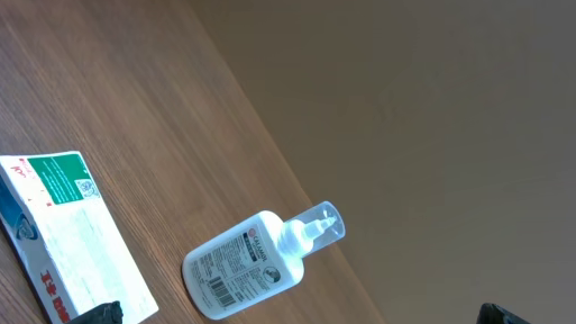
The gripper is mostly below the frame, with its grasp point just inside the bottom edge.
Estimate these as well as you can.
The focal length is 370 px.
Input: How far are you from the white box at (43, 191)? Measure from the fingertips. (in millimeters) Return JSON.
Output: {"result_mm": 192}
